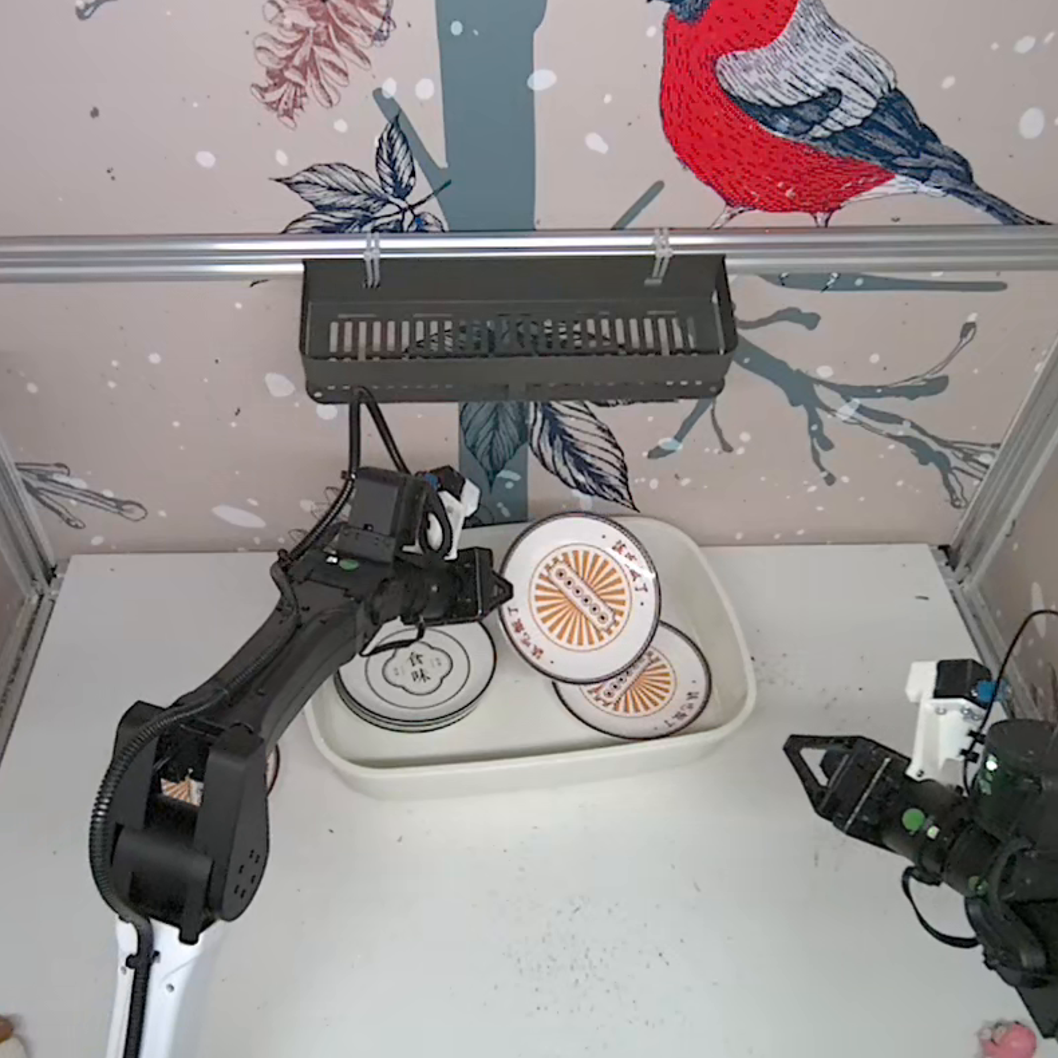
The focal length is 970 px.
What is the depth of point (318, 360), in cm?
94.3
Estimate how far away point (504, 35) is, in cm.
84.2
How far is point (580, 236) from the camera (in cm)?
95.2
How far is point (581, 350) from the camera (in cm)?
107.6
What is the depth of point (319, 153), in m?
0.903
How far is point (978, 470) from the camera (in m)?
1.174
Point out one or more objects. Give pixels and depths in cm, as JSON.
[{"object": "pink small toy figure", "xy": [1009, 1047], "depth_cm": 83.3}, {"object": "black hanging wire shelf", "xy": [451, 328], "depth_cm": 108.0}]
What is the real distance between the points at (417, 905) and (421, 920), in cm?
1.8
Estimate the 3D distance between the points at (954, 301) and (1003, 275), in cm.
4.9
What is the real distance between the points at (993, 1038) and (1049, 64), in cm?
84.0
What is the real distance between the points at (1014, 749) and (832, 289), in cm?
60.3
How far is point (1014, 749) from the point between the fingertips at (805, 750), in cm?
20.4
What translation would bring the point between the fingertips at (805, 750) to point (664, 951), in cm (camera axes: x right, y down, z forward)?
-8.4, 20.3, 13.3
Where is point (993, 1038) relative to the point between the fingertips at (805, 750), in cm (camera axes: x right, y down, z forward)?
18.5, 25.6, 6.2
